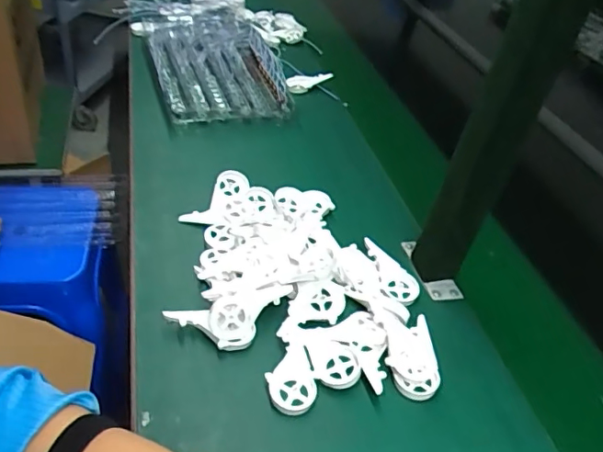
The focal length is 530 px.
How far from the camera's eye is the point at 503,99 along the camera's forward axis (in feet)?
1.697

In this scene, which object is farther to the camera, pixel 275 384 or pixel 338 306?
pixel 338 306

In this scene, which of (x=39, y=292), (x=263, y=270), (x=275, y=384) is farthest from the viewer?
(x=39, y=292)

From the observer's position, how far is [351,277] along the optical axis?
0.633 m

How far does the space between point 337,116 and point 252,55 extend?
0.232 m

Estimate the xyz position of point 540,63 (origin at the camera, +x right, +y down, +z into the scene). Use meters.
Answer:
(0.213, -0.145, 0.488)

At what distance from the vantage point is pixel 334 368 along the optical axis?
537mm

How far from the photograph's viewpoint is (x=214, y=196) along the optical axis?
69.9 centimetres

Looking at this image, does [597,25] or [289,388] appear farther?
[597,25]

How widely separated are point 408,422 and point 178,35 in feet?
2.787

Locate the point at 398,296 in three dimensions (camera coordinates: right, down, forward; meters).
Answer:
(0.116, 0.084, 0.643)

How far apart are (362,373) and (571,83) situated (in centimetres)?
113.3

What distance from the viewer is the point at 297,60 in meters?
1.121

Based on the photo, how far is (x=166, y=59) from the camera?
0.972 m

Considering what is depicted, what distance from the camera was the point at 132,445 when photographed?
326mm

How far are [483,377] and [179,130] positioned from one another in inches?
21.88

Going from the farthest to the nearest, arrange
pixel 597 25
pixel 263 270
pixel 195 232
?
1. pixel 597 25
2. pixel 195 232
3. pixel 263 270

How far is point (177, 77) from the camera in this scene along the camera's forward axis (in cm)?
90.9

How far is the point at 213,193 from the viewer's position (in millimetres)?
709

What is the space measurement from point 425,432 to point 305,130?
537 mm

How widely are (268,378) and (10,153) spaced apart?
0.834 m

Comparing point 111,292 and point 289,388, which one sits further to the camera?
point 111,292

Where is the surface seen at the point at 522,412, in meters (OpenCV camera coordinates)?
(0.225, 0.192, 0.558)
